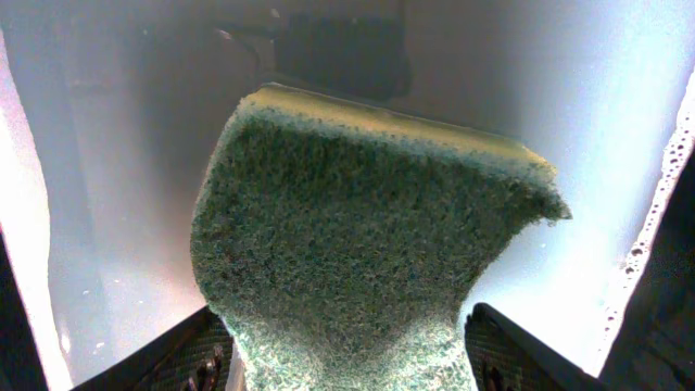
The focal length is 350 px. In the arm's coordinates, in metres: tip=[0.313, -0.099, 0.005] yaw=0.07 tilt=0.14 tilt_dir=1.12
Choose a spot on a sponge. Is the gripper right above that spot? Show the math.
Sponge: pixel (369, 251)
Spot straight below the gripper: (346, 321)
Offset right in the image ≈ 0.004 m
Offset up in the image ≈ 0.029 m
Image right, in the arm's axes = (cos(yaw), sin(yaw)) = (cos(0.07), sin(0.07)) = (0.998, 0.070)
Image up, in the arm's axes = (-sin(yaw), cos(yaw)) = (-0.070, 0.998)
Move = offset right * image right + offset up * image up = 0.004 * (0.998, 0.070) + 0.029 * (-0.070, 0.998) = (0.002, 0.029) m
Goal = tip + move = (0.313, -0.099) + (0.002, 0.029) = (0.315, -0.070) m
Length of the move = sqrt(0.002^2 + 0.029^2) = 0.029 m
Lined up (within 0.02 m)? 0.029 >= 0.02, so no
